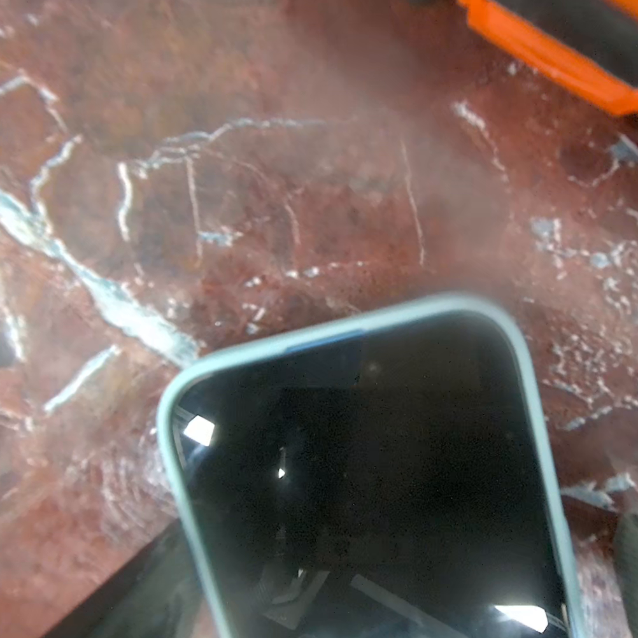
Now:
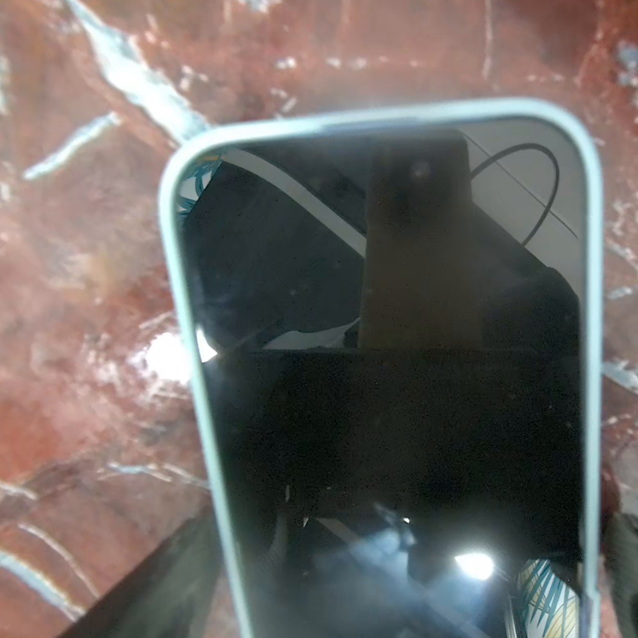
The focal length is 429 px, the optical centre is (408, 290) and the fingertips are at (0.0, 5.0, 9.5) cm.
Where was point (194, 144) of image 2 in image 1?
[186, 373]
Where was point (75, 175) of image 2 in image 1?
[86, 401]
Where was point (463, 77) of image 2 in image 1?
[404, 268]
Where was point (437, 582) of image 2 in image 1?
out of view
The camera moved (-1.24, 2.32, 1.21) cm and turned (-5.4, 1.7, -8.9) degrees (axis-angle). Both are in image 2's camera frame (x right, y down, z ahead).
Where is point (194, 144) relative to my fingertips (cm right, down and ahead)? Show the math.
Same point in image 1: (186, 373)
Lens distortion: small, but non-square pixels can throw off triangulation
Estimated depth ≈ 8.1 cm
Right of the camera ≈ -4.0 cm
Down from the camera ≈ -2.6 cm
Offset = (right, down, depth) − fingertips = (-4.0, -2.6, 8.1) − (0.0, 5.0, 9.5) = (-4.0, -7.6, -1.4) cm
Between the fingers? no
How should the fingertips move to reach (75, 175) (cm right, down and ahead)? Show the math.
Same point in image 1: (86, 401)
Lens distortion: small, but non-square pixels can throw off triangulation
Estimated depth ≈ 8.2 cm
Right of the camera = (x − centre x) × depth ÷ focal length = (75 − 408) × 8.2 ÷ 429 = -6.4 cm
Down from the camera = (y − centre y) × depth ÷ focal length = (175 − 290) × 8.2 ÷ 429 = -2.2 cm
Offset = (right, down, depth) − fingertips = (-6.4, -2.2, 8.2) − (0.0, 5.0, 9.5) = (-6.4, -7.2, -1.3) cm
Between the fingers? no
